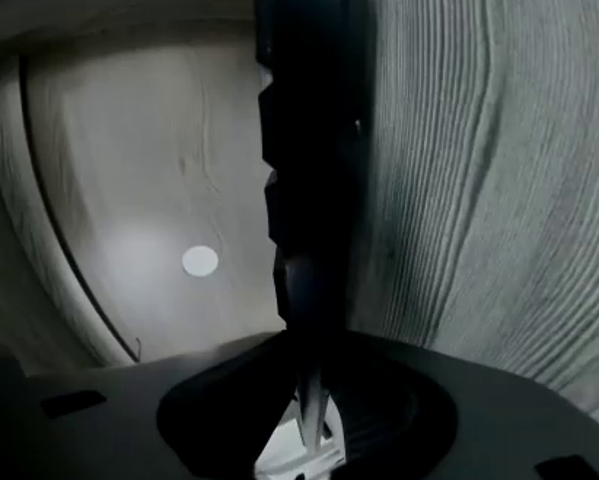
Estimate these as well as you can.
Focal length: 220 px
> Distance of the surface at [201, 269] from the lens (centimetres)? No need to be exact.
31 centimetres
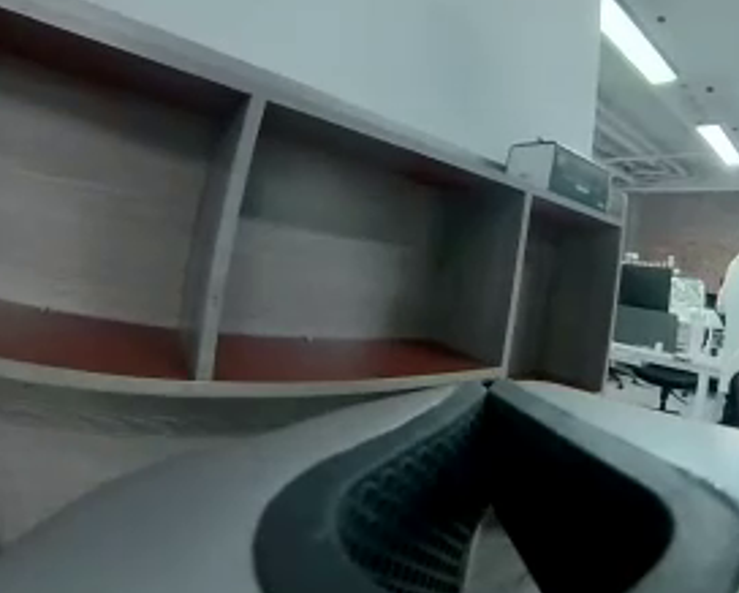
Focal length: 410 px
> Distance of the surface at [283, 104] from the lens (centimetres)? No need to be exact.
29 centimetres
